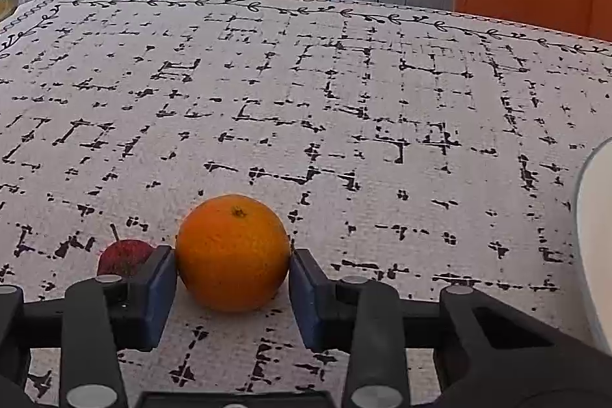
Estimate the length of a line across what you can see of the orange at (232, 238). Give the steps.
Actual span: about 3.6 cm
Edge pixels: (232, 194), (232, 312)
Span in pixels = 312 - 194 = 118 px
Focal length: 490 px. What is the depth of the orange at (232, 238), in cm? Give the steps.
Depth = focal length * actual span / span in pixels = 490 * 3.6 / 118 = 14.9 cm
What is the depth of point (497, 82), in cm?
27.9
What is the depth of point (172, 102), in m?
0.282
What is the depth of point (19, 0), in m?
1.748
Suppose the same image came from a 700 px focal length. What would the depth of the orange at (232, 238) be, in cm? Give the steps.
Depth = focal length * actual span / span in pixels = 700 * 3.6 / 118 = 21.4 cm
